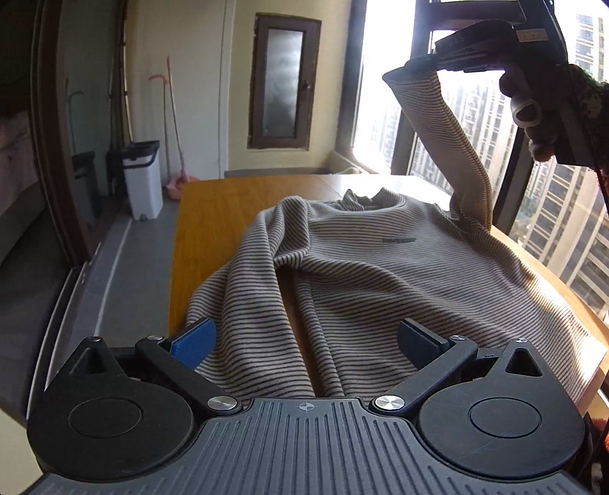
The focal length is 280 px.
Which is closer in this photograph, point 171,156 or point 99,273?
point 99,273

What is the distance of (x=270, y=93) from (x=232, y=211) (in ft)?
5.532

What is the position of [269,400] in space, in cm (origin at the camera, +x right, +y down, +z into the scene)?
(-0.9, 3.5, 6.1)

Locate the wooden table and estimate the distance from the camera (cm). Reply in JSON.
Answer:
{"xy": [205, 228], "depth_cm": 37.9}

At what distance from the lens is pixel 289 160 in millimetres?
2083

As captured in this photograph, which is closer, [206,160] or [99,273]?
[99,273]

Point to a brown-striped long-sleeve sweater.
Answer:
[380, 274]

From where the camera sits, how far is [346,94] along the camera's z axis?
6.095 feet

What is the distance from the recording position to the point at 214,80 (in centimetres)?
152.5

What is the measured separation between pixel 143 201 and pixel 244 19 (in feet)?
4.344

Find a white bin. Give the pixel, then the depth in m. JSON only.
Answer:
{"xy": [142, 182], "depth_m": 1.305}

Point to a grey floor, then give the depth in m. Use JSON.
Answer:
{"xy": [118, 276], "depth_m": 1.041}

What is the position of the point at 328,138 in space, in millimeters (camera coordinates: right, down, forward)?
(176, -886, 2066)

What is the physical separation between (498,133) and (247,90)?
1.542 metres

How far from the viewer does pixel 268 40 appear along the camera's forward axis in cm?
149.6

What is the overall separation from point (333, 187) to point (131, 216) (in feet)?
4.574

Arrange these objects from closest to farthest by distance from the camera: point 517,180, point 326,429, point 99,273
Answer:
point 326,429, point 517,180, point 99,273

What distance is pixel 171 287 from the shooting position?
0.909 ft

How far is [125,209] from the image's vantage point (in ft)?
4.819

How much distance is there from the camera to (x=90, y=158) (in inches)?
48.59

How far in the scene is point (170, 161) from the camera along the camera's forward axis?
5.409 ft
